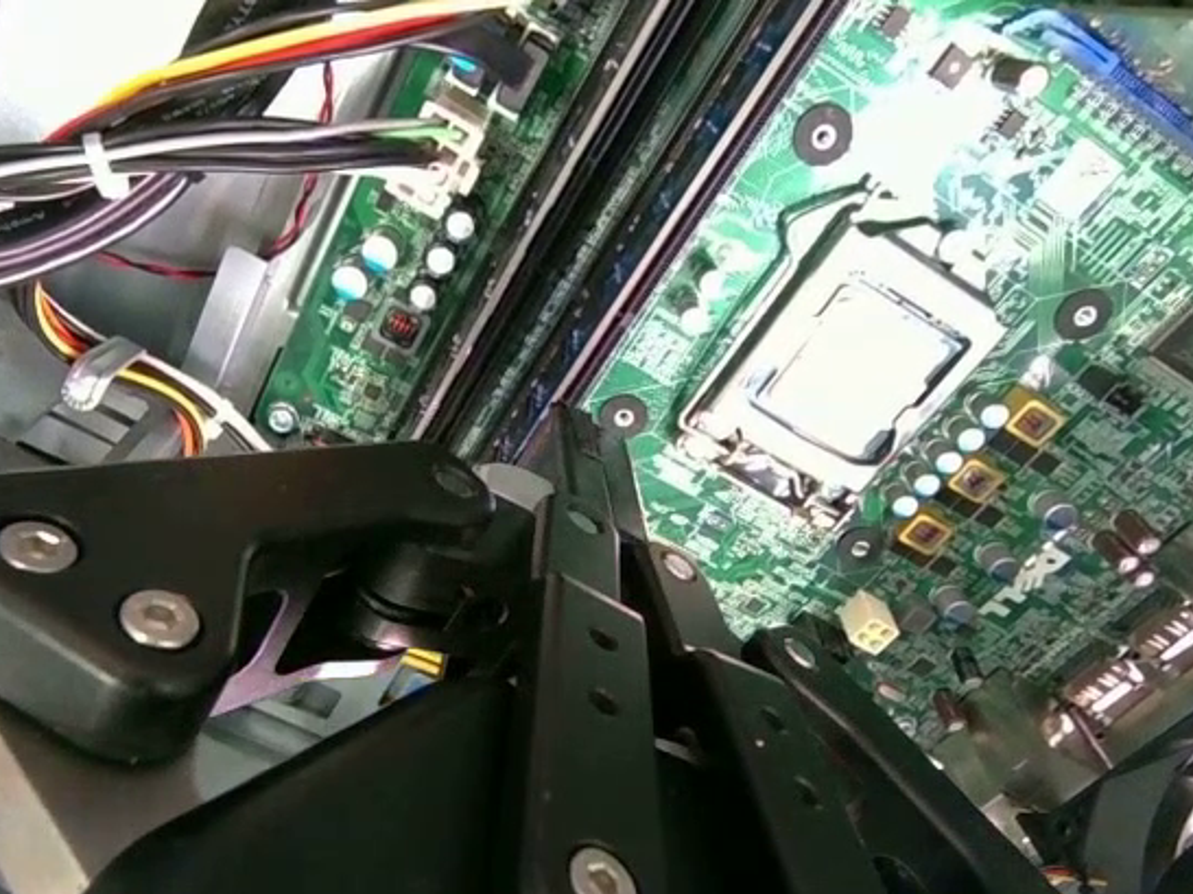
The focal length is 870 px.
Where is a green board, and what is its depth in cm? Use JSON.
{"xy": [1069, 202], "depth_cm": 18.1}
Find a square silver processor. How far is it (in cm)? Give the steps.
Location: (866, 333)
Edges: (792, 469), (923, 224)
Span in the image = √((923 − 792)² + (469 − 224)²) = 278 px
Real span ≈ 6.2 cm
Depth = focal length × real span / span in the image = 870 × 6.2 / 278 = 19.4 cm
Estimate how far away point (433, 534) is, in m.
0.108
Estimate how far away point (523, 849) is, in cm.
6.2
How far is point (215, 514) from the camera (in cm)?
8.7
